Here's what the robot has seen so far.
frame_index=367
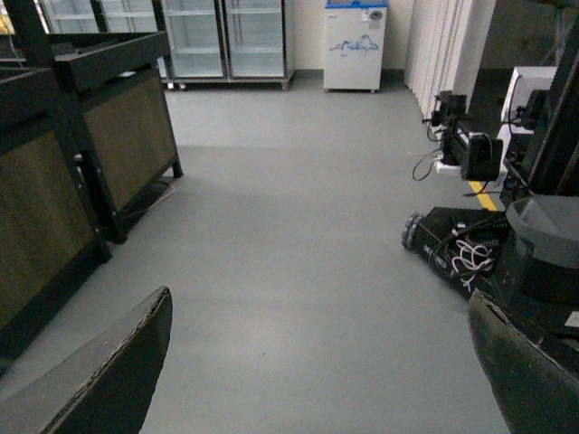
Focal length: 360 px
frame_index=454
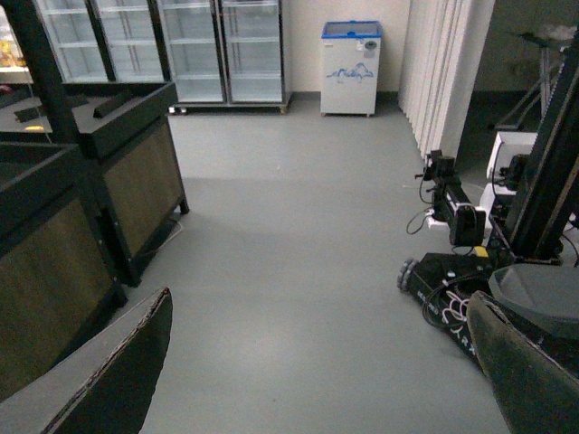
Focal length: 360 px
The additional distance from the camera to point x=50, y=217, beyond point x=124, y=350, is 95.4cm.
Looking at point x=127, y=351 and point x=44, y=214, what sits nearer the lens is point x=127, y=351.
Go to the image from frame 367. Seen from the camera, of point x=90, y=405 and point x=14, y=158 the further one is point x=14, y=158.
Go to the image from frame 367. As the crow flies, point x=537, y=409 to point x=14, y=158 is 127.5cm.
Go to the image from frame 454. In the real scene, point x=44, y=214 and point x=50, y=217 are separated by 2.0cm, point to point.
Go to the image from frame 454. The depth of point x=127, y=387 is 7.7cm.
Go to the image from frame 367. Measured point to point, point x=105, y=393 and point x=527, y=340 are 8.8cm apart.
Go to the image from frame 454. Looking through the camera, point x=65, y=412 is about 6.0cm away.
